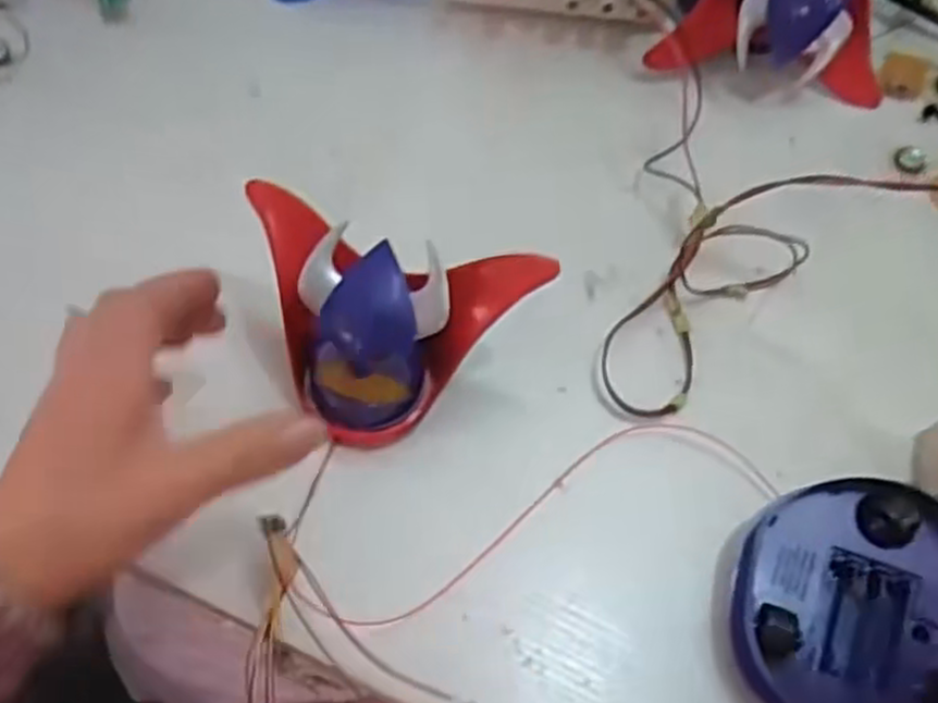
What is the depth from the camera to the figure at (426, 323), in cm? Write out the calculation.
Opposite edges: (273, 268), (560, 268)
Actual size parallel to the image plane ≈ 12.6 cm
Apparent size = 560 - 273 = 287 px
Focal length ≈ 840 px
Distance from the camera = focal length × actual size / apparent size = 840 × 12.6 / 287 = 36.9 cm
